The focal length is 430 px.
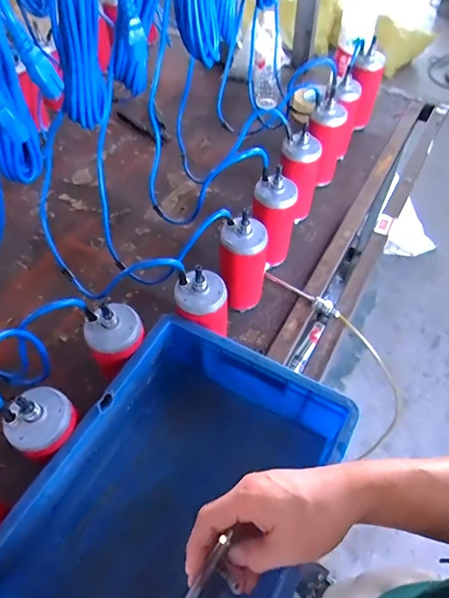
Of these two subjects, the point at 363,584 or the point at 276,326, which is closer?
the point at 363,584

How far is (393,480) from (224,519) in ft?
0.476

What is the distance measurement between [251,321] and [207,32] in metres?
0.483

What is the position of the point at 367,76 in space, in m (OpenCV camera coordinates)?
(0.349, -0.546, 1.041)

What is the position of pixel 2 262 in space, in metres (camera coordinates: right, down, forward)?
(-0.436, -0.071, 0.841)

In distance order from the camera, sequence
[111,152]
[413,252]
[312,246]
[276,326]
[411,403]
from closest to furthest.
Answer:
[276,326] < [312,246] < [111,152] < [411,403] < [413,252]

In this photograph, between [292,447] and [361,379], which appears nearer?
[292,447]

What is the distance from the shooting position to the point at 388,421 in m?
1.431

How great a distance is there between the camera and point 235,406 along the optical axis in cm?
63.8

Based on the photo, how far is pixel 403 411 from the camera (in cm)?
146.2

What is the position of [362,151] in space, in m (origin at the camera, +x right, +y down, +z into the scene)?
(0.363, -0.388, 1.119)

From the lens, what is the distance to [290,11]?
1099mm

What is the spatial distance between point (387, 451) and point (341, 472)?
3.589ft

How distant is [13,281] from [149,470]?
1.530ft

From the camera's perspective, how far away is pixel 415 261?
1902mm

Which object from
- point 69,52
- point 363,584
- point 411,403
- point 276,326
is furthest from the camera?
point 411,403

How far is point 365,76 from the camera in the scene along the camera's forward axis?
3.430 feet

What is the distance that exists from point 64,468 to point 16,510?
6.3cm

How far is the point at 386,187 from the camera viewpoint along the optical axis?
1.513 meters

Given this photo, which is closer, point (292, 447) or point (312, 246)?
point (292, 447)

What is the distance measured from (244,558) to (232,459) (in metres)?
0.240

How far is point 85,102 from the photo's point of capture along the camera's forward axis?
0.566 m

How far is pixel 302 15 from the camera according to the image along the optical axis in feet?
3.622
